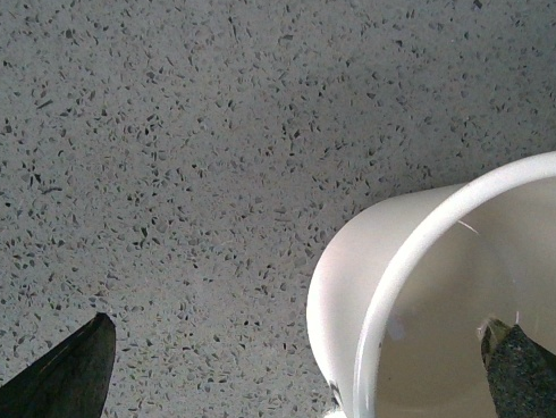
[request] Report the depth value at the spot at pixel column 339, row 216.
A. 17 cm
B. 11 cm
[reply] A
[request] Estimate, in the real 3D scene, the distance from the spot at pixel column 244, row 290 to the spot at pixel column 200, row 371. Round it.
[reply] 3 cm.
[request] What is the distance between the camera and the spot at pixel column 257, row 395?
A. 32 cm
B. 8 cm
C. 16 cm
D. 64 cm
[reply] C
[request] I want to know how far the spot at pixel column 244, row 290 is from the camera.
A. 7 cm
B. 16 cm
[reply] B
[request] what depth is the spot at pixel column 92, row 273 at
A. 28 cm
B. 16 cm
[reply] B
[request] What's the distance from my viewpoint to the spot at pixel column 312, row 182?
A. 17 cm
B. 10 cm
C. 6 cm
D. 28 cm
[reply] A
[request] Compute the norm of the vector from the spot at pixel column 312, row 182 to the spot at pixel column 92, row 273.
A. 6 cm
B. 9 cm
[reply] B
